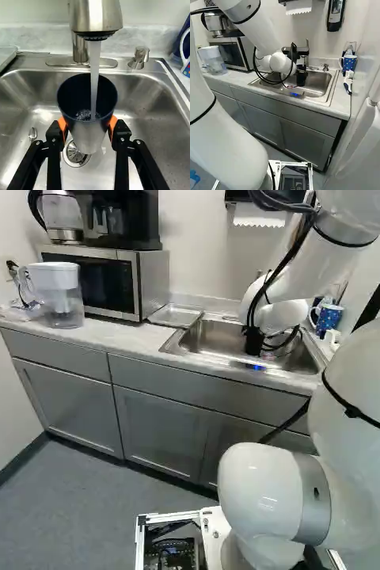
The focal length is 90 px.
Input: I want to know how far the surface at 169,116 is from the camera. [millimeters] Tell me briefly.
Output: It's about 276 mm away.
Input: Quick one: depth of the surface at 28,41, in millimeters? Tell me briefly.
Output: The depth is 362 mm.
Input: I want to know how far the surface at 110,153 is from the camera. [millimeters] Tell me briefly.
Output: Roughly 362 mm from the viewpoint.
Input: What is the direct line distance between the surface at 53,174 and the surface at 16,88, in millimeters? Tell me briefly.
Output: roughly 372 mm
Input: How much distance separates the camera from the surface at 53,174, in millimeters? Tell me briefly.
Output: Around 80 mm.
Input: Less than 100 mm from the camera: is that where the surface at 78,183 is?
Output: No.
